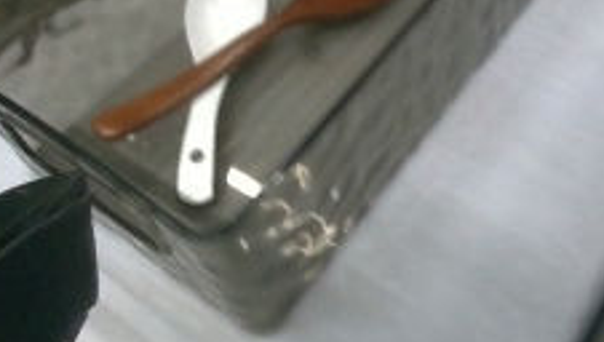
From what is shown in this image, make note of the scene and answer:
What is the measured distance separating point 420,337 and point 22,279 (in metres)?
0.160

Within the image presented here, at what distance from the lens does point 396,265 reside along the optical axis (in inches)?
8.66

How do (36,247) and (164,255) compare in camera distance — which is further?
(164,255)

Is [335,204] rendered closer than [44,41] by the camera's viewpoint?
Yes

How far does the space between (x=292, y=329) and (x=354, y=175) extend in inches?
2.38

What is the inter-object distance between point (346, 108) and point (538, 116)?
12.1 centimetres

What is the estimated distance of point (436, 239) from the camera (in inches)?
8.82

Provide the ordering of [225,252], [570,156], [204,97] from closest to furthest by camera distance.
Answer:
[225,252]
[570,156]
[204,97]

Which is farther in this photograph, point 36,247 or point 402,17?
point 402,17

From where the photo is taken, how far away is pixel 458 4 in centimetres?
21.1

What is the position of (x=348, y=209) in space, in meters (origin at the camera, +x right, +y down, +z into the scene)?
(0.018, 0.014, 0.216)

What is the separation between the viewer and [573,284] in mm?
206

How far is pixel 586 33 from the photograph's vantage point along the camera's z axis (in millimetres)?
277

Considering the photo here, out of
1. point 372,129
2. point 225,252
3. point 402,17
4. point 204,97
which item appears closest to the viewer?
point 225,252

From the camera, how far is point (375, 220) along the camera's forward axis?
23.2 cm

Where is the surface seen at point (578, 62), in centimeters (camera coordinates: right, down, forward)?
(12.9, -5.1, 26.7)

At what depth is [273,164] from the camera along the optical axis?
0.254 m

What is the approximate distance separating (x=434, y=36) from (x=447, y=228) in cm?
7.4

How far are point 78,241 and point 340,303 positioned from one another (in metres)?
0.147

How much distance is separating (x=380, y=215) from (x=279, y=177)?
86 mm

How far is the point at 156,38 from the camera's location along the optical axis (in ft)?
1.003

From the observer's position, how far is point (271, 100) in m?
0.277

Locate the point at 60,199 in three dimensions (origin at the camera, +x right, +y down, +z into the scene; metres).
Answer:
(-0.032, 0.004, 0.077)
